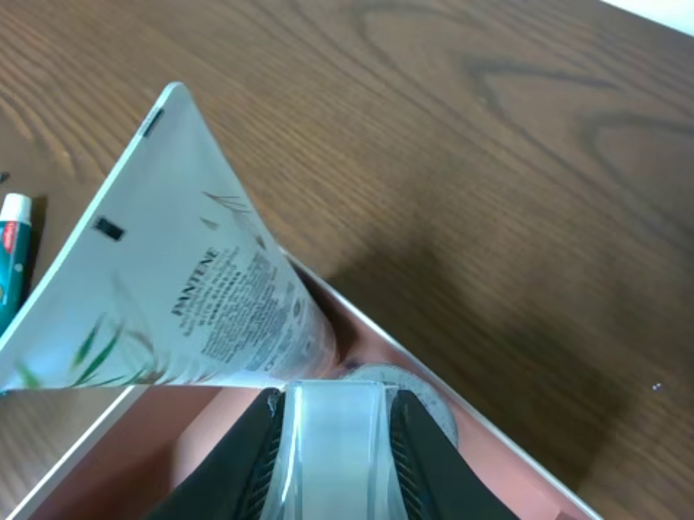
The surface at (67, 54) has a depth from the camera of 0.411 metres.
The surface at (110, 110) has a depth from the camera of 0.383 metres.
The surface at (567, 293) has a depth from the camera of 0.289 metres.
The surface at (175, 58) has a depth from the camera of 0.392 metres.
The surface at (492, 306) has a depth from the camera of 0.291 metres.
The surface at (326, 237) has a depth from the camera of 0.320 metres.
